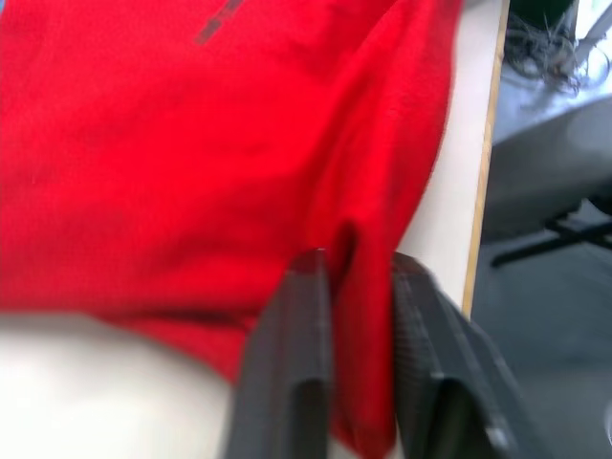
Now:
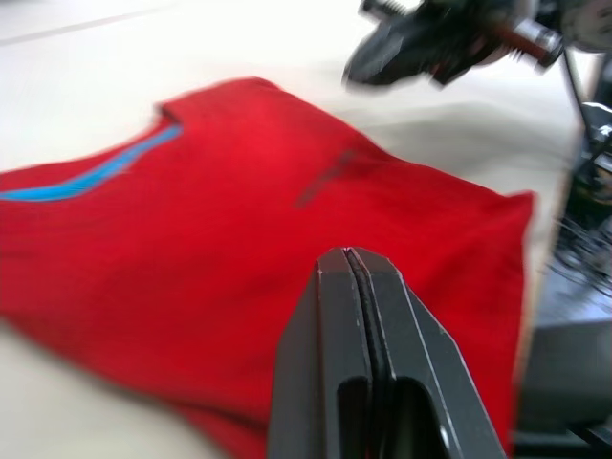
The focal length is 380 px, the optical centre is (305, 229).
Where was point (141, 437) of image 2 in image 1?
[60, 382]
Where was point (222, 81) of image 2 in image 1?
out of view
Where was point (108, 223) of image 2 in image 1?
out of view
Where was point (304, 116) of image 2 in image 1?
out of view
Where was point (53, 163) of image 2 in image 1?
out of view
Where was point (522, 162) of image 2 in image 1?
out of view
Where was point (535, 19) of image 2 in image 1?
out of view
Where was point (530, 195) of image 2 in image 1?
out of view
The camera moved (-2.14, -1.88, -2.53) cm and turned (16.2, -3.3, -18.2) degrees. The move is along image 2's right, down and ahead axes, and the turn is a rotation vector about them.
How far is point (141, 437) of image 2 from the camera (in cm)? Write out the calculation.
Match in image 1: (60, 382)
Lens distortion: small
With the camera's turn undone = (60, 382) rotated by (-16.2, 3.3, 18.2) degrees = (4, 418)
Shift in x = 4 - 141 = -137 px
Pixels from centre = 4 - 305 = -301 px
Depth = (focal length · move right - pixels from centre · move ahead) / shift = (380 · (-2.14) - (-301) · (-2.53)) / (-137) = (-813.2 - 761.53) / (-137) = -1574.73 / (-137) = 11.5 cm
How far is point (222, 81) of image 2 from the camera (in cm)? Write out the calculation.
Match in image 1: out of view, so can't triangulate
Depth ≈ 27.9 cm
